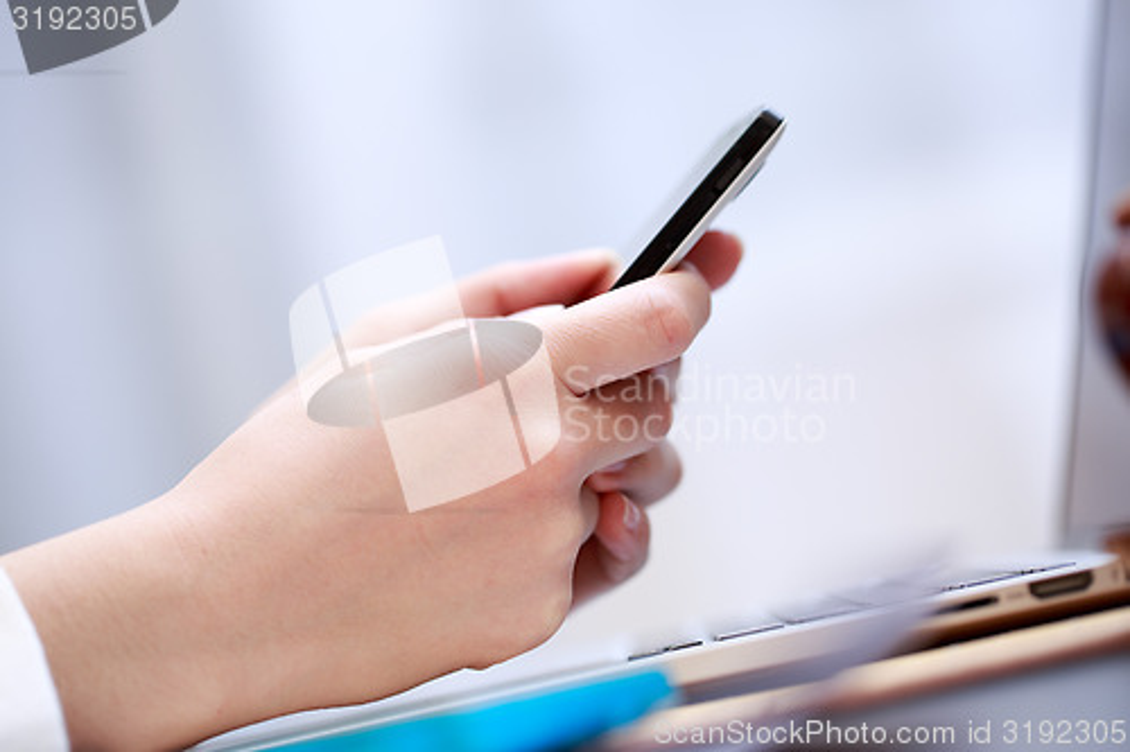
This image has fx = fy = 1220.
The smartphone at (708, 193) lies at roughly 0.338 metres from the camera.
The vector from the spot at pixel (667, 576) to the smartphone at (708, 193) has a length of 0.204 metres.
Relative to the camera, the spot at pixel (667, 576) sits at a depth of 0.493 metres.
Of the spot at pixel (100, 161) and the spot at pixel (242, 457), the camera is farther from the spot at pixel (100, 161).
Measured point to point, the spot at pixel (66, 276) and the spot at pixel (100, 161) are 0.046 metres apart.
